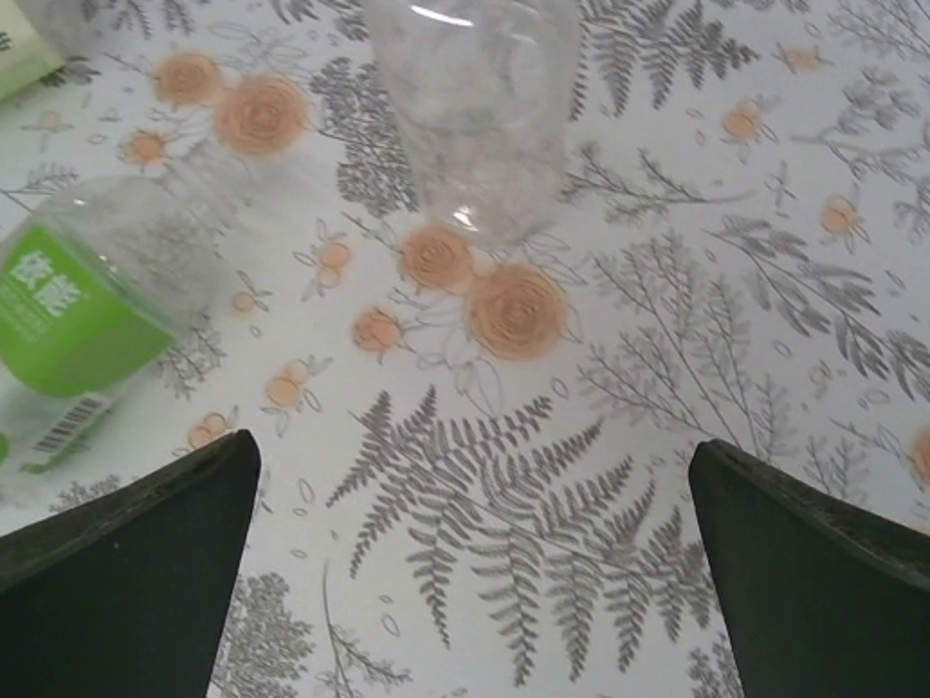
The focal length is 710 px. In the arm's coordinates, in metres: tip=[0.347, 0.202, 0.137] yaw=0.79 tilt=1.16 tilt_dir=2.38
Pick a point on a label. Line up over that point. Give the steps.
Label: at (22, 354)
Where the gripper would land: (491, 507)
Offset right in the image: about -0.155 m
Offset up in the image: about 0.044 m
Image right, in the arm's axes = (cos(yaw), sin(yaw)) = (cos(0.79), sin(0.79)) = (0.704, 0.710)
Image up, in the arm's axes = (-sin(yaw), cos(yaw)) = (-0.710, 0.704)
Move = offset right * image right + offset up * image up = -0.155 * (0.704, 0.710) + 0.044 * (-0.710, 0.704) = (-0.140, -0.079) m
Goal = tip + move = (0.347, 0.202) + (-0.140, -0.079) = (0.207, 0.123) m
Distance to move = sqrt((-0.140)^2 + (-0.079)^2) = 0.161 m
Already lined up (within 0.02 m)? 0.161 >= 0.02, so no
